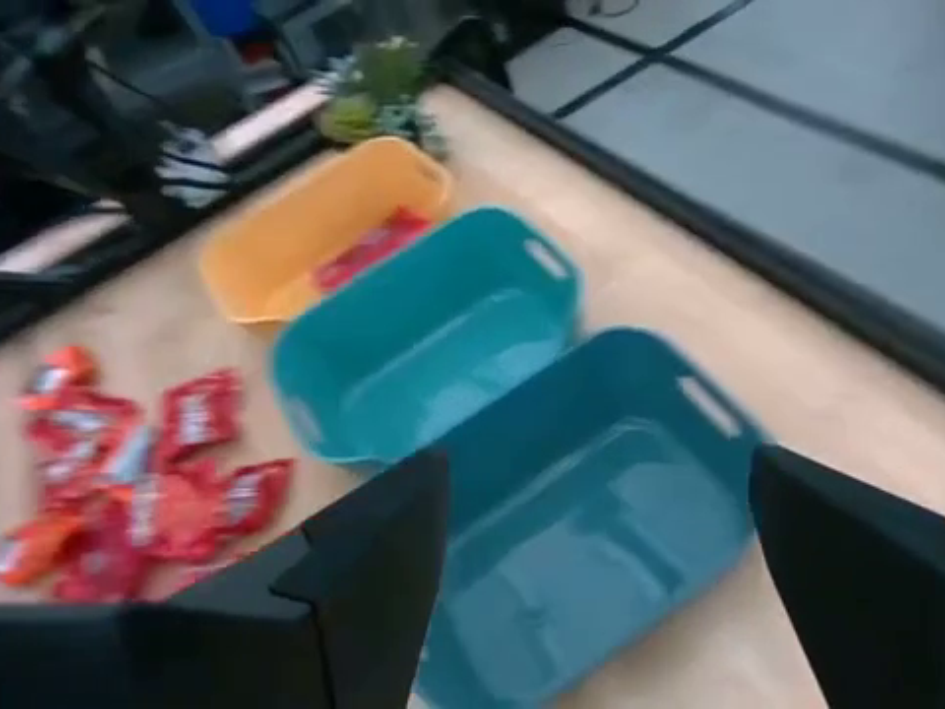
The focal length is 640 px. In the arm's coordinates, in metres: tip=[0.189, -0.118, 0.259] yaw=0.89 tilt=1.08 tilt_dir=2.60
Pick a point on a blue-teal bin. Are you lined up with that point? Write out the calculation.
Blue-teal bin: pixel (451, 322)
Spot straight below the gripper: below the picture
Error right in the picture ≈ -0.155 m
Error up in the picture ≈ 0.298 m
Picture right, in the arm's axes = (cos(yaw), sin(yaw)) = (cos(0.89), sin(0.89)) = (0.629, 0.777)
Picture up, in the arm's axes = (-sin(yaw), cos(yaw)) = (-0.777, 0.629)
Move = error right × picture right + error up × picture up = -0.155 × (0.629, 0.777) + 0.298 × (-0.777, 0.629) = (-0.329, 0.067) m
Target = tip + move = (0.189, -0.118) + (-0.329, 0.067) = (-0.140, -0.051) m
Distance to move = √((-0.329)² + 0.067²) = 0.336 m
Lined up (within 0.02 m)? 0.336 ≥ 0.02, so no
